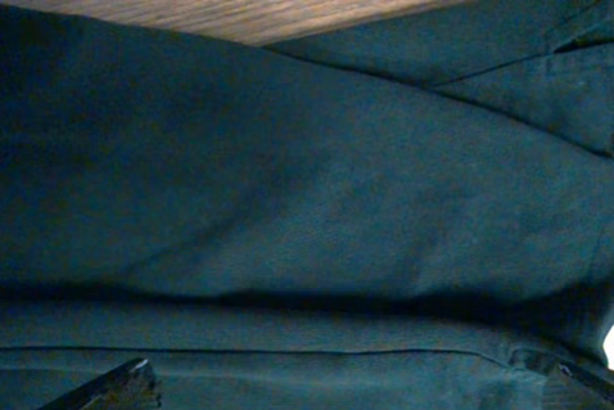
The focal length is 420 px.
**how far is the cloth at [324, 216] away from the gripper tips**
0.120 m

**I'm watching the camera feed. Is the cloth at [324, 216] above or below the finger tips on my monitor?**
above

